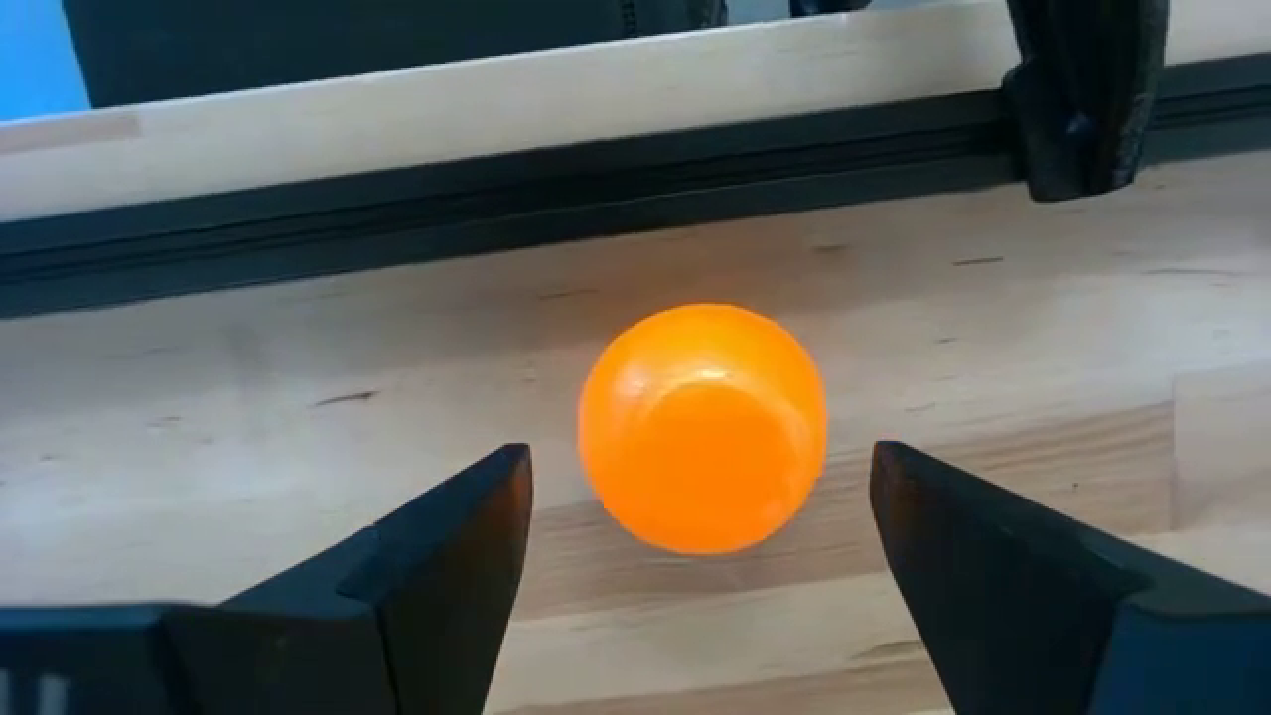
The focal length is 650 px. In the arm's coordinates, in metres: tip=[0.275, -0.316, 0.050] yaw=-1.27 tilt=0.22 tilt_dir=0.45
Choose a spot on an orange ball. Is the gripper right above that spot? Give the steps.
Orange ball: at (704, 426)
Going straight down, the gripper lands at: (704, 457)
Gap right in the picture ≈ 0.000 m
Gap up in the picture ≈ 0.006 m
Picture right, in the arm's axes = (cos(yaw), sin(yaw)) = (cos(-1.27), sin(-1.27)) = (0.296, -0.955)
Picture up, in the arm's axes = (-sin(yaw), cos(yaw)) = (0.955, 0.296)
Move = gap right · picture right + gap up · picture up = 0.000 · (0.296, -0.955) + 0.006 · (0.955, 0.296) = (0.006, 0.002) m
Goal = tip + move = (0.275, -0.316) + (0.006, 0.002) = (0.281, -0.314) m
Length of the move = √(0.006² + 0.002²) = 0.006 m
Lined up (within 0.02 m)? 0.006 < 0.02, so yes
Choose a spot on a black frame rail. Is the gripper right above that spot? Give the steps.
Black frame rail: at (594, 189)
Going straight down, the gripper lands at: (704, 457)
Gap right in the picture ≈ -0.023 m
Gap up in the picture ≈ 0.052 m
Picture right, in the arm's axes = (cos(yaw), sin(yaw)) = (cos(-1.27), sin(-1.27)) = (0.296, -0.955)
Picture up, in the arm's axes = (-sin(yaw), cos(yaw)) = (0.955, 0.296)
Move = gap right · picture right + gap up · picture up = -0.023 · (0.296, -0.955) + 0.052 · (0.955, 0.296) = (0.043, 0.037) m
Goal = tip + move = (0.275, -0.316) + (0.043, 0.037) = (0.318, -0.279) m
Length of the move = √(0.043² + 0.037²) = 0.057 m
Lined up (within 0.02 m)? 0.057 ≥ 0.02, so no
